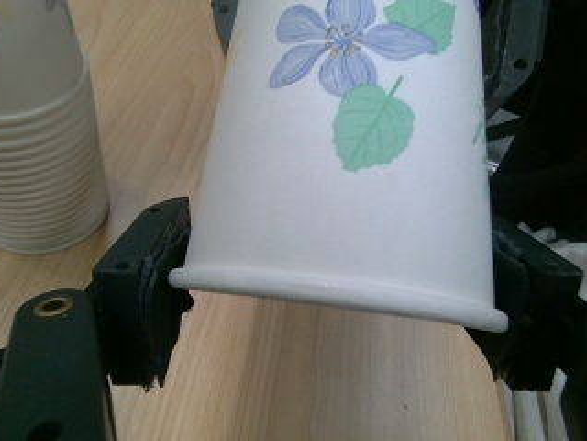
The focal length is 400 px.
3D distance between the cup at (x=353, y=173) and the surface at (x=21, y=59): 134 millimeters.
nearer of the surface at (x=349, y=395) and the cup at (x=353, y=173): The cup at (x=353, y=173).
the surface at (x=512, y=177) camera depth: 338 millimeters.
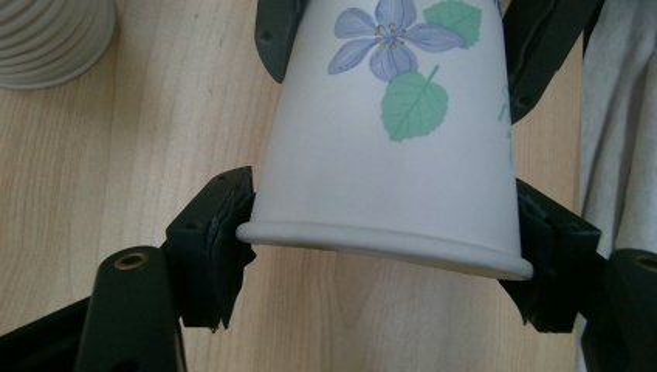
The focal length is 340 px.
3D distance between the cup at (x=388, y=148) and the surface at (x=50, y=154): 163 millimeters.
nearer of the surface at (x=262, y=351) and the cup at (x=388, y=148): The cup at (x=388, y=148).
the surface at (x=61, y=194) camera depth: 145 millimeters.
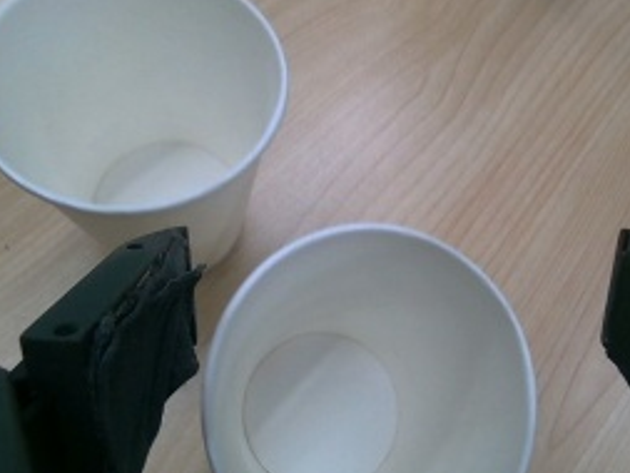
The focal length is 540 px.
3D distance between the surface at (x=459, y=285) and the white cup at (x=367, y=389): 74 millimeters.
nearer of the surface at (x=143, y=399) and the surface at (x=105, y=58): The surface at (x=143, y=399).
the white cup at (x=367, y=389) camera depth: 187 millimeters.
